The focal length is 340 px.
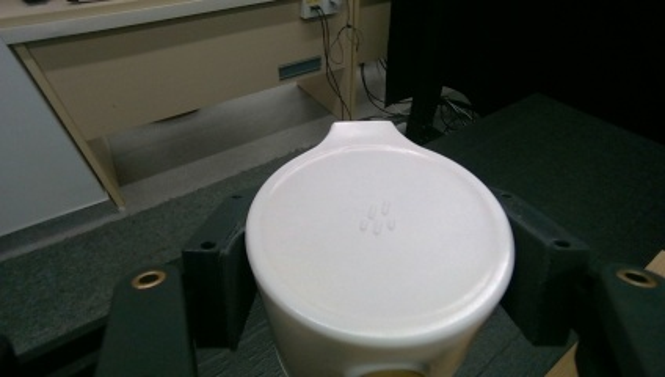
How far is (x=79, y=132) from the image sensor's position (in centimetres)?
121.8

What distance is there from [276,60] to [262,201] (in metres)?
1.529

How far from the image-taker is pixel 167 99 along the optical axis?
1.335m

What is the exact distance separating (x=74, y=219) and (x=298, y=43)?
1.181m

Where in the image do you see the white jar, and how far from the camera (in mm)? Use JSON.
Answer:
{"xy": [380, 234], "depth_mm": 77}

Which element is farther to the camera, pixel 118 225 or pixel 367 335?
pixel 118 225

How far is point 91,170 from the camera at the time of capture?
1.316 meters

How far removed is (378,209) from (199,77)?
1.455 meters

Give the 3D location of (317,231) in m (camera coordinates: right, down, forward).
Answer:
(-0.003, 0.009, 0.077)

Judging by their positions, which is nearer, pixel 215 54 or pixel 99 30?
pixel 99 30

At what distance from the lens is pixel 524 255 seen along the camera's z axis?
79 mm

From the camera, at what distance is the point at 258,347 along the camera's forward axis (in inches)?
9.40

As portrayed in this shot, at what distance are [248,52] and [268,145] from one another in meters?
0.548

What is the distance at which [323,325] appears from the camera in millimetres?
61

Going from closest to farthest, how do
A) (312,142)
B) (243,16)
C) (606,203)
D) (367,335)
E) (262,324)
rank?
(367,335)
(262,324)
(606,203)
(243,16)
(312,142)

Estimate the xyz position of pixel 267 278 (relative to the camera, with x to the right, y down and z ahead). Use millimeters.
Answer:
(-13, 18, 68)

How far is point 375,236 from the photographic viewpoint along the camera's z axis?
0.076 meters

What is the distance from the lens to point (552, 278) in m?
0.072
